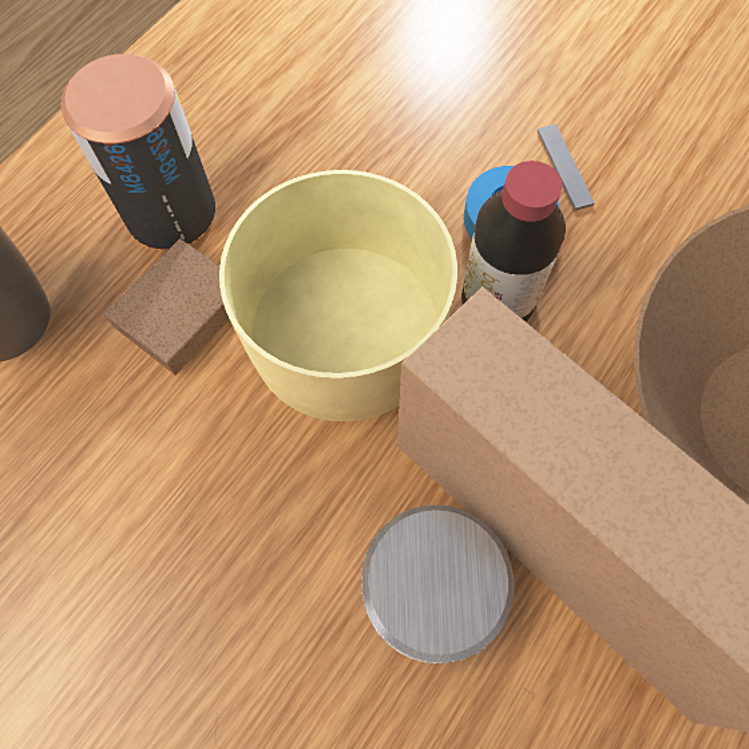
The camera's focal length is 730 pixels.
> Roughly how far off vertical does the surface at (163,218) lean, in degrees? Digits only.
0
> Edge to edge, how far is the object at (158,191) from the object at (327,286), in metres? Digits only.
0.06
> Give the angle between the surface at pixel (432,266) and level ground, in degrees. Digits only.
87
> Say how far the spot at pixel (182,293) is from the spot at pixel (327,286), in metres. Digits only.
0.10
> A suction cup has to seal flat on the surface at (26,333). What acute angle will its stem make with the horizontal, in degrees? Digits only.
8
